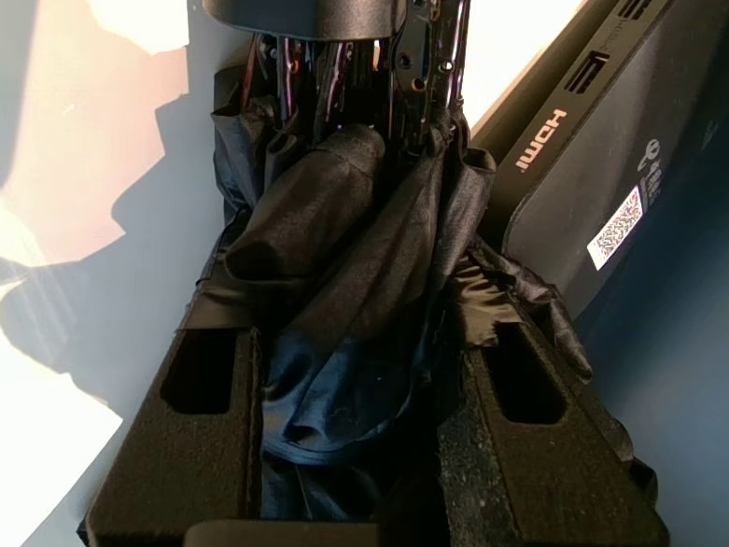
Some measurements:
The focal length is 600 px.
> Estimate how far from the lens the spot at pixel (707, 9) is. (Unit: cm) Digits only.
18.3
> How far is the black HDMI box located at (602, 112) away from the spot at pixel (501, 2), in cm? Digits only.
4.3
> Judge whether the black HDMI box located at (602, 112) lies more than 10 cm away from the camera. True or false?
true
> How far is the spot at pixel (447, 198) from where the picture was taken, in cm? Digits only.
11.4
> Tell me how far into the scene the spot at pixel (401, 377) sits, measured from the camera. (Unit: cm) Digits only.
11.5
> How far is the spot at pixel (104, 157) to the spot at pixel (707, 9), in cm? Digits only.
17.1
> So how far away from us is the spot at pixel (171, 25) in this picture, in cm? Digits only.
11.0
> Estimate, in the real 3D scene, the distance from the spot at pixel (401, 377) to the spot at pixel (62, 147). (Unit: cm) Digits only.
7.8
